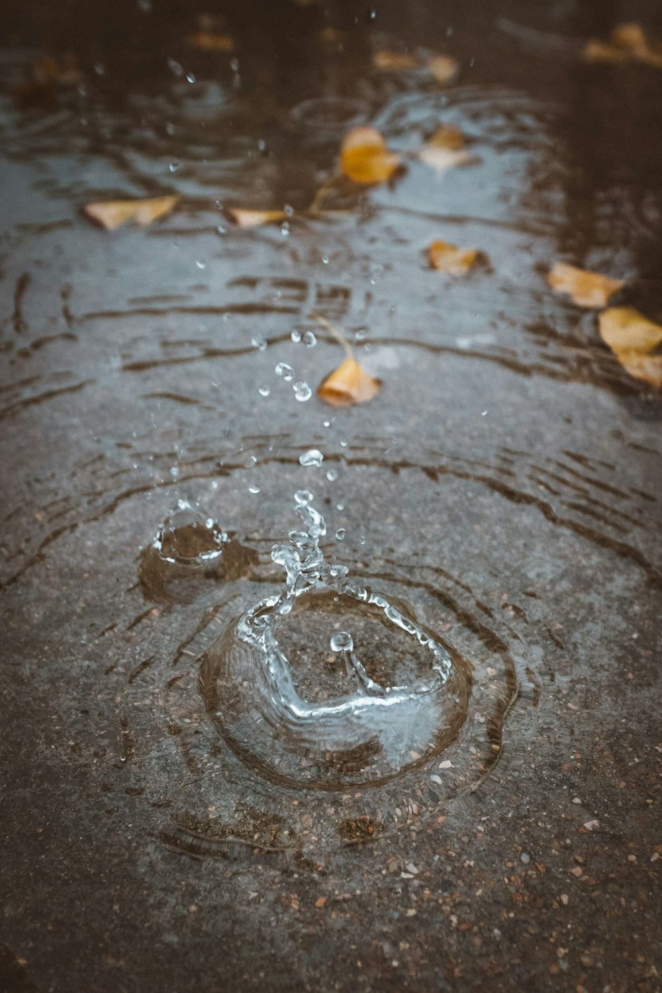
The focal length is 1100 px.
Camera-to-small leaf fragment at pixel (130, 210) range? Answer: Judging by eye, the small leaf fragment at pixel (130, 210) is 507 mm from the camera.
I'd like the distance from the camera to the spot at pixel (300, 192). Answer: Seen from the camera, the spot at pixel (300, 192) lies at a depth of 521 mm.
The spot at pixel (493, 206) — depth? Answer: The camera's distance to the spot at pixel (493, 206) comes out to 520 mm.
